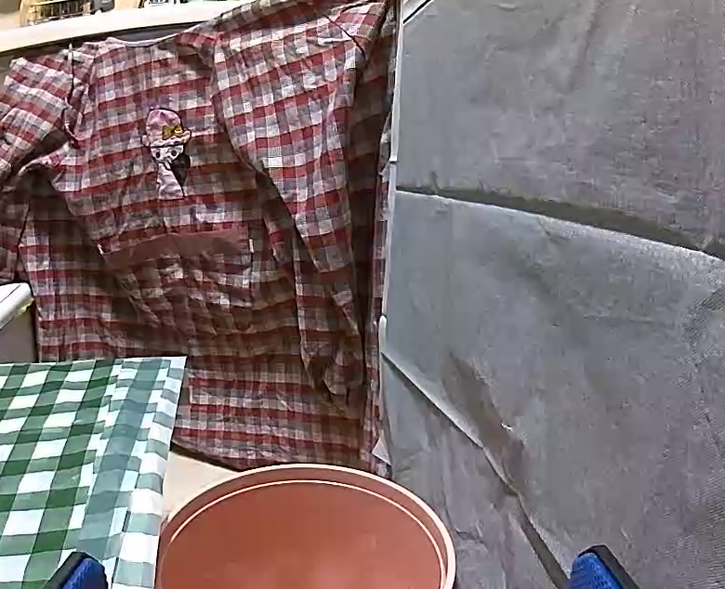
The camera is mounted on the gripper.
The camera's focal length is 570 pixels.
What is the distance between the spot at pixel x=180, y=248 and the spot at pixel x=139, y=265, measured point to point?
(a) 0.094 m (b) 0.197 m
a
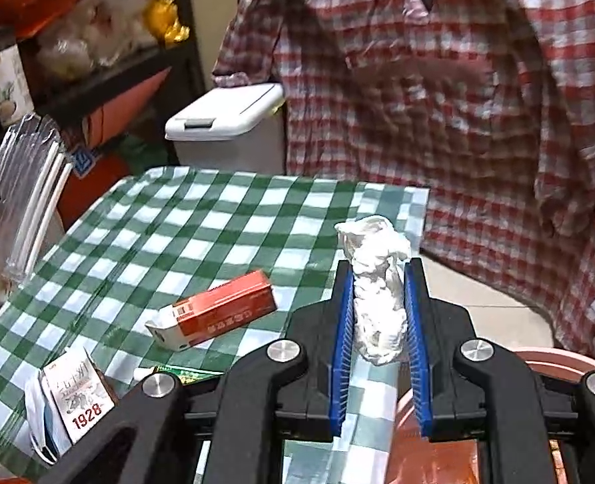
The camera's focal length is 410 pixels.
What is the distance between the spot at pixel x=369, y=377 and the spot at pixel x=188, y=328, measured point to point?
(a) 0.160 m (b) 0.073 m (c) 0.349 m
a
